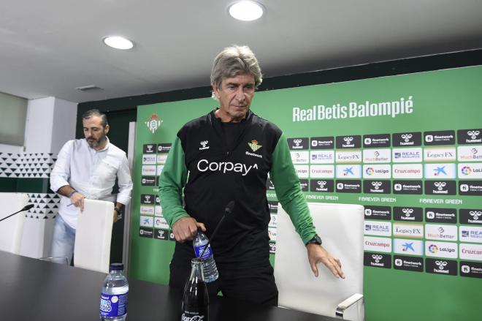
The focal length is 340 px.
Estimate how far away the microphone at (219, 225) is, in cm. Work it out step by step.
Opposite edges: (233, 201), (200, 259)
True span parallel to the image plane: about 18.2 cm
Span in the image = sqrt((233 - 200)^2 + (259 - 201)^2) = 67 px
Distance from the camera = focal length * true span / span in the image = 340 * 18.2 / 67 = 92.4 cm
